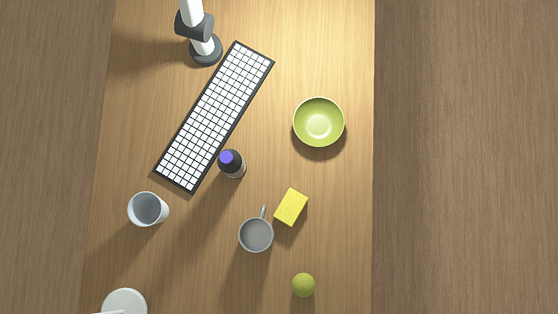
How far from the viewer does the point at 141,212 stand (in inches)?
46.14

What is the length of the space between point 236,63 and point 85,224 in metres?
1.09

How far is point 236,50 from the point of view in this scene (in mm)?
1267

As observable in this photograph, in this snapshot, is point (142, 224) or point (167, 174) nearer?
point (142, 224)

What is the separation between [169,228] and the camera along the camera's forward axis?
119.9 centimetres

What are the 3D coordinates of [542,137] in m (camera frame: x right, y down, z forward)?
(1.105, -0.082, 1.896)

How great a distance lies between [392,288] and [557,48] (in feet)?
4.15

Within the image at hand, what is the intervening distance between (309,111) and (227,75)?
0.25 meters

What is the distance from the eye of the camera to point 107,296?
1160 mm

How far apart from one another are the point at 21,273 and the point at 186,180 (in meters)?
1.14

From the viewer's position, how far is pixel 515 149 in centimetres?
189.2

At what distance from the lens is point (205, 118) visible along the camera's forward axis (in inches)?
48.64

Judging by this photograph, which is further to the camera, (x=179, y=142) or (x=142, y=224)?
(x=179, y=142)

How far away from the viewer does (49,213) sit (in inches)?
75.42

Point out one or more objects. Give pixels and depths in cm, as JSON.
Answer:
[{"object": "keyboard", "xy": [213, 118], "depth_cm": 123.1}, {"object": "bottle", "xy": [231, 164], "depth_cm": 107.2}, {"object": "bowl", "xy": [318, 121], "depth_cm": 123.2}, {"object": "mug", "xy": [256, 233], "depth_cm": 118.4}]

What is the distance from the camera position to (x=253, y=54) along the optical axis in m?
1.26

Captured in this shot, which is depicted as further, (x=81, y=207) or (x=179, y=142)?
(x=81, y=207)

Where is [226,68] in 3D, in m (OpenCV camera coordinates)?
(-0.146, -0.247, 1.256)
